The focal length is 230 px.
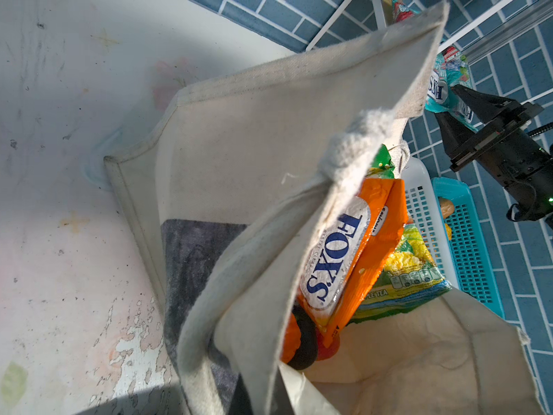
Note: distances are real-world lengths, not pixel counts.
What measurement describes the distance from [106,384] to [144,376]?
3.5cm

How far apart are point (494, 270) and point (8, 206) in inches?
38.57

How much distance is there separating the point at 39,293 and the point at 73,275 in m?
0.028

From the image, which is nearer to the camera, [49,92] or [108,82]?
[49,92]

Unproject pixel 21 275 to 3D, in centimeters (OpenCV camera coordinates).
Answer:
(-23.5, 5.8, 19.0)

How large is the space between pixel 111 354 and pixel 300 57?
28.8 cm

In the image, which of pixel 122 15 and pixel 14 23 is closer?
pixel 14 23

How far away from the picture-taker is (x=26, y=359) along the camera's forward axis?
0.177 meters

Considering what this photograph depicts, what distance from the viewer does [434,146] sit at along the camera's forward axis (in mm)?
778

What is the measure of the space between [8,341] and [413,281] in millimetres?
361

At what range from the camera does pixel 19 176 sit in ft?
0.682

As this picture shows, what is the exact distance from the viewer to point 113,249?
0.239 m

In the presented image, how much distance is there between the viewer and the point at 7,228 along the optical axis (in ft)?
0.632

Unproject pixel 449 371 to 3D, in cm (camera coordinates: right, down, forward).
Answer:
(15.5, 13.9, 21.2)

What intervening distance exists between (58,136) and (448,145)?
1.723ft

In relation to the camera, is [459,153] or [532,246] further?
[532,246]

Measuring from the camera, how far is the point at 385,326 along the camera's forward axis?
24.3cm

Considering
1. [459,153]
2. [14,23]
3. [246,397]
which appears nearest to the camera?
[246,397]

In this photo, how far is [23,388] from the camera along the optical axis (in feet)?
0.559

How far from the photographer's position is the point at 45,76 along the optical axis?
0.244 m

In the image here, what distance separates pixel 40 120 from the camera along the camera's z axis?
0.755ft

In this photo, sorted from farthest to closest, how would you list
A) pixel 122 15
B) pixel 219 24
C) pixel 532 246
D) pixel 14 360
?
pixel 532 246
pixel 219 24
pixel 122 15
pixel 14 360

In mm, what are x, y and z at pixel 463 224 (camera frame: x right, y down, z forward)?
(527, 50, 706)
